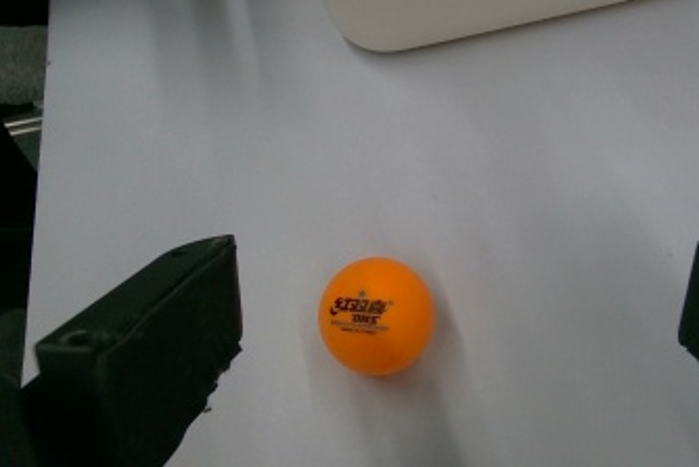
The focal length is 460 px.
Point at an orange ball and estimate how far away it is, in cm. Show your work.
Pixel: (375, 308)
Opposite edges: (335, 357), (417, 275)
Size in pixels = √((417 - 335)² + (357 - 275)²) = 116 px
Real size ≈ 3.7 cm
Distance from the camera = focal length × real size / size in pixels = 460 × 3.7 / 116 = 14.7 cm
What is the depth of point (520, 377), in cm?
16.9
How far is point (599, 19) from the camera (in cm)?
26.9
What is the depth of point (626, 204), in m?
0.207
